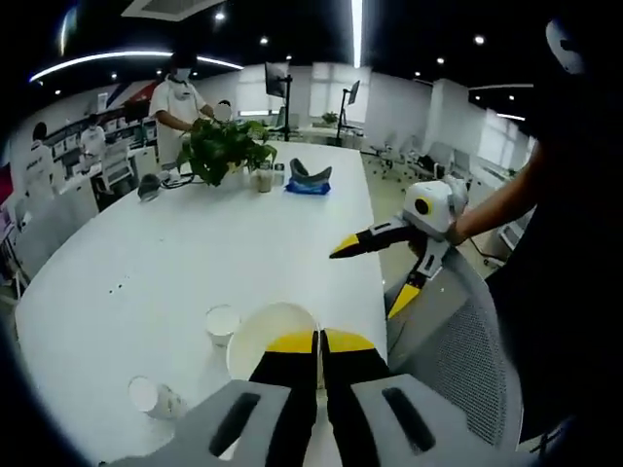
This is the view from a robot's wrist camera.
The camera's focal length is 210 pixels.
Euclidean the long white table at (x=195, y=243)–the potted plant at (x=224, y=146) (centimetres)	35.0
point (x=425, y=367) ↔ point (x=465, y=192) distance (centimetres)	27.3
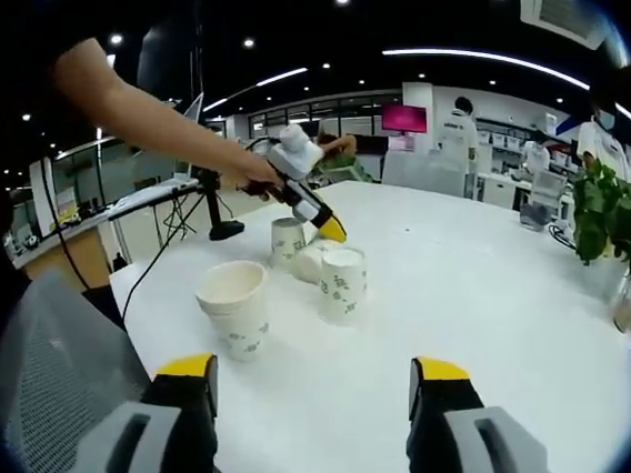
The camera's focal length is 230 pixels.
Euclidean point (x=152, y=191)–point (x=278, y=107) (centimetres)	562.8
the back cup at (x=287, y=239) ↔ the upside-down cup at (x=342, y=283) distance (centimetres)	15.4
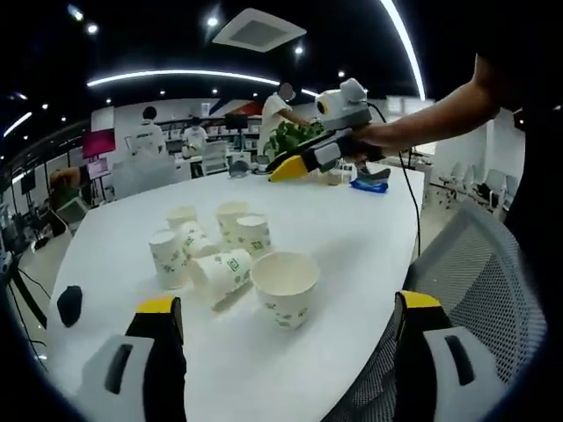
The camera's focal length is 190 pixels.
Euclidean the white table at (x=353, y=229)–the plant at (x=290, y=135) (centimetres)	53.2
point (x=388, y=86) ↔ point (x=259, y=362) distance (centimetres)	616.7
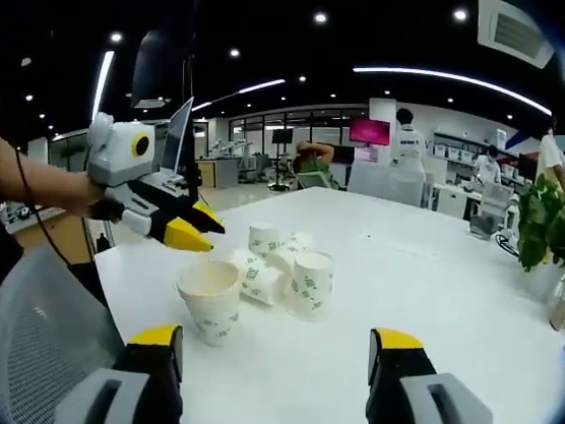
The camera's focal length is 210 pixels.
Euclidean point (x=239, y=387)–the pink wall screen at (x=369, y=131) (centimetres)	322.5
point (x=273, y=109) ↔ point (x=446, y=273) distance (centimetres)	590.1
